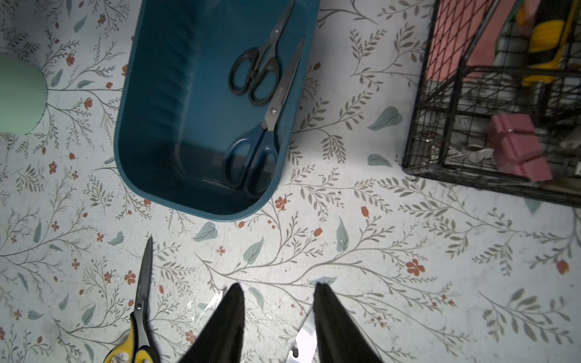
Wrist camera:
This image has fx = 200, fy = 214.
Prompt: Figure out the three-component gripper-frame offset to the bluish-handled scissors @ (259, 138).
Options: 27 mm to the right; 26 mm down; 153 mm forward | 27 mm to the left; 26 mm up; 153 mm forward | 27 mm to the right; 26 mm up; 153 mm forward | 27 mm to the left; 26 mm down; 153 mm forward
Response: 27 mm to the left; 26 mm up; 153 mm forward

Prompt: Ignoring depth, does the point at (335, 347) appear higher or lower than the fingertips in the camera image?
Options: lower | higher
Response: lower

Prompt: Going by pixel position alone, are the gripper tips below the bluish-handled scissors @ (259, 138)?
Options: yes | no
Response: yes

